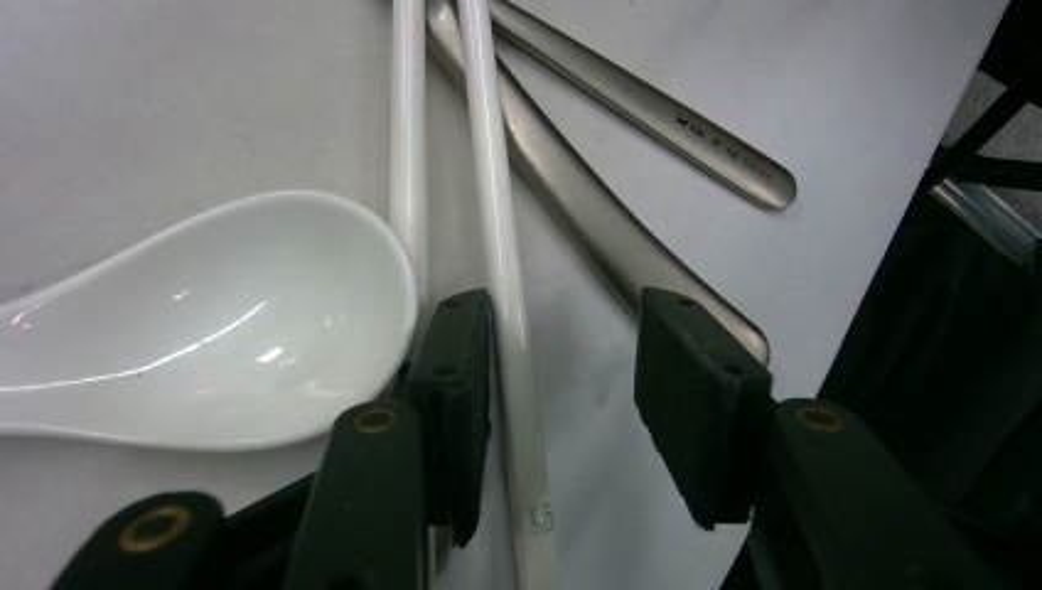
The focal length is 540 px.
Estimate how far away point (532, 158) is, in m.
0.118
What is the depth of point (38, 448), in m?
0.090
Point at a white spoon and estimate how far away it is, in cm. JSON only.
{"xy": [205, 347], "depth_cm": 8.3}
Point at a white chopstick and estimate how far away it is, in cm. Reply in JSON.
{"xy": [522, 431], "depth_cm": 9.9}
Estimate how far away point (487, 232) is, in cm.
9.9
